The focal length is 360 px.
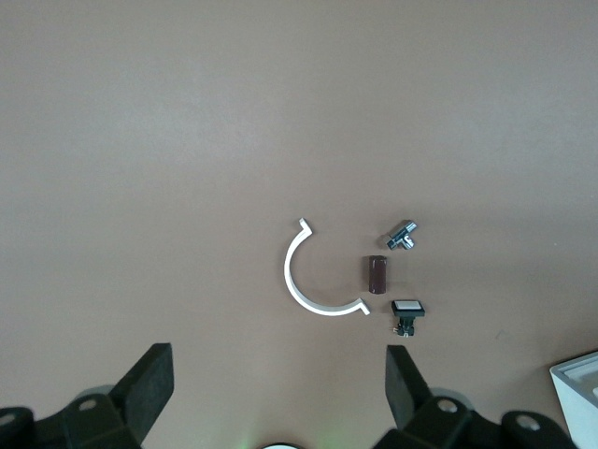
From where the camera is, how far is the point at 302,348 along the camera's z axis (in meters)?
0.67

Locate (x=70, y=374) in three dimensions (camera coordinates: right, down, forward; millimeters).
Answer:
(-444, 280, 688)

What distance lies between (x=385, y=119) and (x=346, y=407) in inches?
20.78

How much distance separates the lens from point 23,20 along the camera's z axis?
1.893 ft

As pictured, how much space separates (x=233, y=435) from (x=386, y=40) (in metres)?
0.76

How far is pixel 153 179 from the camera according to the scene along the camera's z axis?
0.62m

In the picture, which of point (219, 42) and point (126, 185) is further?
point (126, 185)

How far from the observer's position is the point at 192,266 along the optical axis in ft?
2.11

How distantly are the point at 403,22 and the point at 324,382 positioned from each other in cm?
62.9

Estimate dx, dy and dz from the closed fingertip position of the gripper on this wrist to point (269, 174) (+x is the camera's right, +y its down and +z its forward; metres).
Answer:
(-0.044, -0.153, 0.446)

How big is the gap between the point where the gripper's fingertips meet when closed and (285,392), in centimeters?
57.4

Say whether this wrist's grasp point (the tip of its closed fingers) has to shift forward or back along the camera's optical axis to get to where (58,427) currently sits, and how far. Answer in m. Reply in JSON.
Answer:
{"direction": "back", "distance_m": 0.063}

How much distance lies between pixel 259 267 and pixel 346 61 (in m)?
0.37

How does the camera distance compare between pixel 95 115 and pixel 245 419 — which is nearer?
pixel 95 115

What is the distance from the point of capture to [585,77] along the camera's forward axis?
56.8 cm

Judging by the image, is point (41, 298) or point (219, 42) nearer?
point (219, 42)

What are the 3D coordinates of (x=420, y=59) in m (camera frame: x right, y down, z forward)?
(0.188, -0.268, 0.570)

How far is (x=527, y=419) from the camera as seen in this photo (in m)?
0.10

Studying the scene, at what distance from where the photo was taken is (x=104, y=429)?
94mm

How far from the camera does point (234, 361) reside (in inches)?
26.52

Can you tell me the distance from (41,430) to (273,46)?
586 mm

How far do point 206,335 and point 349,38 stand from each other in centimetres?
56.5

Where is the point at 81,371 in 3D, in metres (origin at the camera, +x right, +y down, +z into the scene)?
(-0.421, 0.274, 0.687)

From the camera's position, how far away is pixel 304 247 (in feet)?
2.07

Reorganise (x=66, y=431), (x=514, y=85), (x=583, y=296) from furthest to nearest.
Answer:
(x=583, y=296) → (x=514, y=85) → (x=66, y=431)

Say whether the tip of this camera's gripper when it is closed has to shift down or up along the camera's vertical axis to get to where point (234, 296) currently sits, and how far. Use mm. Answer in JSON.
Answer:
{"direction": "down", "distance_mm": 59}

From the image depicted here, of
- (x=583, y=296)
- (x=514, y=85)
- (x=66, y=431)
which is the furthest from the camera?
(x=583, y=296)
